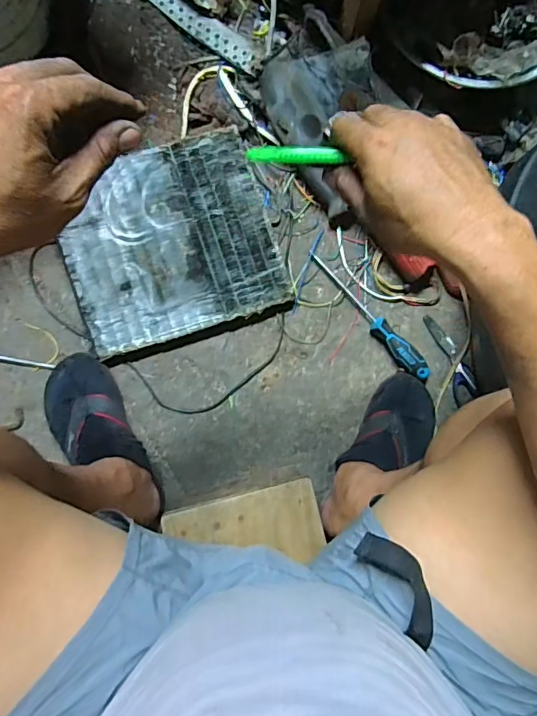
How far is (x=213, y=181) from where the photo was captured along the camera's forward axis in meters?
0.735

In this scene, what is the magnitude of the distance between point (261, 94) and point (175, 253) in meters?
0.276

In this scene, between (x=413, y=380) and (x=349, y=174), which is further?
(x=413, y=380)

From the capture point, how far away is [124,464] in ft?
2.177

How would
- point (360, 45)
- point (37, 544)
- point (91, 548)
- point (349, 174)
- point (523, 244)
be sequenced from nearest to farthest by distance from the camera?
point (523, 244)
point (349, 174)
point (37, 544)
point (91, 548)
point (360, 45)

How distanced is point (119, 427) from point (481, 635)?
0.486m

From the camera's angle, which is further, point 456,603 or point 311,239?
point 311,239

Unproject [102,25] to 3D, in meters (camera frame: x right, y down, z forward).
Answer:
(-0.260, -0.522, 0.753)

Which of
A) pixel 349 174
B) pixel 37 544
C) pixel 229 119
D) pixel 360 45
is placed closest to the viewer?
pixel 349 174

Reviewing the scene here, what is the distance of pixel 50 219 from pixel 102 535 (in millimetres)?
295

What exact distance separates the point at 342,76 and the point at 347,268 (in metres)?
0.284

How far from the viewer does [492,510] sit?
389 mm

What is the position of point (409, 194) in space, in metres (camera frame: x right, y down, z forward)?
(0.086, -0.100, 0.293)

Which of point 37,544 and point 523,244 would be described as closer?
point 523,244

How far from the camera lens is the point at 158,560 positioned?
489 millimetres

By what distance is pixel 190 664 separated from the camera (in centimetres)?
35.3

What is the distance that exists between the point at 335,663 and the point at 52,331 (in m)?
0.608

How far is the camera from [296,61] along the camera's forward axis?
708 mm

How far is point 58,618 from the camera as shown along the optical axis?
38.8 cm

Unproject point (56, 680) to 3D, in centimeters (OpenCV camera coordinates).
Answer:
(-14.8, 22.6, 38.0)

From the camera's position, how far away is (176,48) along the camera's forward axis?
0.758 meters

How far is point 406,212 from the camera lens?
0.971ft

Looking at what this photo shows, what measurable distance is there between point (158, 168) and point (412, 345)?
0.465 metres
